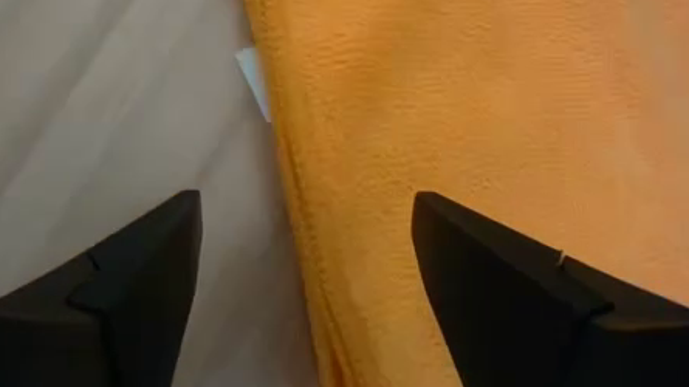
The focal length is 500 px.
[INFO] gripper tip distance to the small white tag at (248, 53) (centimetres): 4.8
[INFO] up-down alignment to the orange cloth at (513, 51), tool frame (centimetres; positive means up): 2.6
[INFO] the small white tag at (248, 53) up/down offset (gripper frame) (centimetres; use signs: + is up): 3.0
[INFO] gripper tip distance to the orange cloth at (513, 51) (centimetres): 9.3
